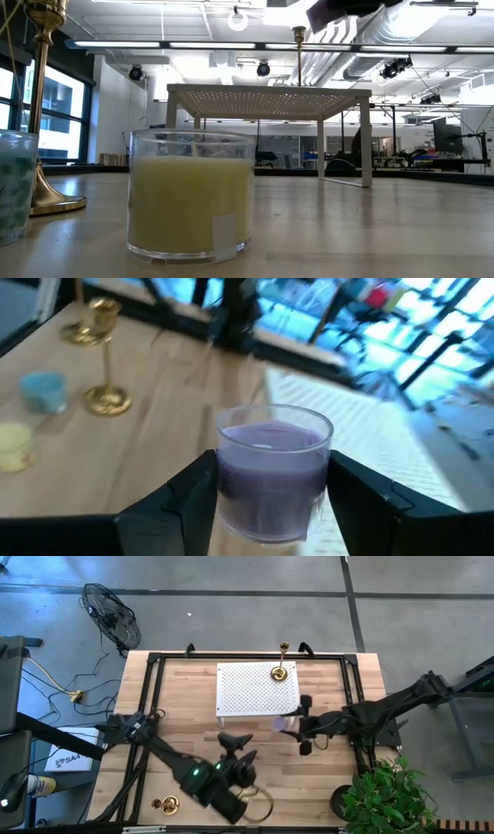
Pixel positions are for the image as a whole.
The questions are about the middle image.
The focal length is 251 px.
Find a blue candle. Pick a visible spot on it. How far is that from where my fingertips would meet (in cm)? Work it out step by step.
Where the fingertips would meet: pixel (276, 460), depth ≈ 10.9 cm
Blue candle: pixel (42, 390), depth ≈ 33.3 cm
Forward = object depth − fingertip depth = 33.3 − 10.9 = 22.4 cm
Right of the fingertips ≈ -29.2 cm
Down from the fingertips ≈ -5.5 cm
Straight-line distance = √(forward² + right² + down²) = √(22.4² + (-29.2)² + (-5.5)²) = 37.2 cm
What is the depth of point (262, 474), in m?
0.089
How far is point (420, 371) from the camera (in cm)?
294.9
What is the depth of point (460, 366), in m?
4.246
